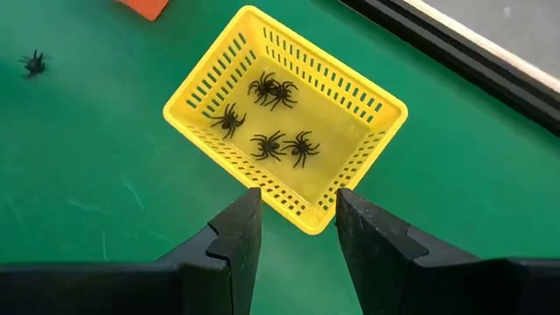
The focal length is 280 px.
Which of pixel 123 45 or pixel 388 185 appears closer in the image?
pixel 388 185

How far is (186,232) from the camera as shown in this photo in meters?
0.266

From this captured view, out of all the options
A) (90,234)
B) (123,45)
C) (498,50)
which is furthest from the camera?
(123,45)

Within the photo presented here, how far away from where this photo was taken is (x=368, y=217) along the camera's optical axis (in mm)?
80

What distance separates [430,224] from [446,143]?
0.071 m

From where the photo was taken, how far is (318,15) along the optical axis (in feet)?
0.912

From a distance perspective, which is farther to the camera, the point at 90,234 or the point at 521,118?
the point at 90,234

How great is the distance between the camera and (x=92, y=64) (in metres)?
0.305

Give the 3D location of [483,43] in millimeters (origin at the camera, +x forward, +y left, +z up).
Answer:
(241, -173, 96)

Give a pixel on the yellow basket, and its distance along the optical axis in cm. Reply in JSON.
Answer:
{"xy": [383, 110], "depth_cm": 21.6}

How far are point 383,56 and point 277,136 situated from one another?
0.122 meters

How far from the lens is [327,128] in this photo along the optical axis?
257mm

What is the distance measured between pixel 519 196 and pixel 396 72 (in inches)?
5.69

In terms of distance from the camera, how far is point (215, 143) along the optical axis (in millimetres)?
240

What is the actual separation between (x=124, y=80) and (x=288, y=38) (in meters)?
0.186

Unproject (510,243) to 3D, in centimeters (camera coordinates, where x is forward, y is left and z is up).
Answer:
(22.9, -18.7, -7.1)

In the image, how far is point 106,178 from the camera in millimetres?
285

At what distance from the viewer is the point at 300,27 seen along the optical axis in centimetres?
27.9
